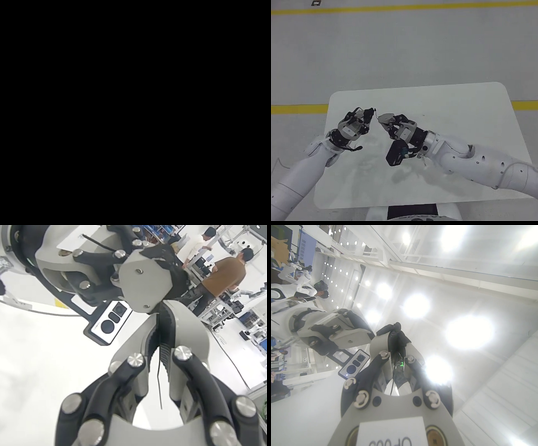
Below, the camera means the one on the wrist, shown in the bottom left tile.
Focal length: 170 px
**Depth-wise, pixel (255, 319) or pixel (230, 313): which comes first?**
pixel (230, 313)

**How long would a straight line from pixel (23, 385) to pixel (254, 340) be? Report lengths in mm.**
7099 millimetres

**Check if pixel (71, 230) is closer to camera than pixel (83, 311). Yes or no?**
yes

**Pixel (255, 319) is how far from pixel (230, 313)? Report lengths in mm.**
2523 millimetres

**Distance from pixel (83, 311) to pixel (71, 230)? Report lengths in mm.**
102 millimetres

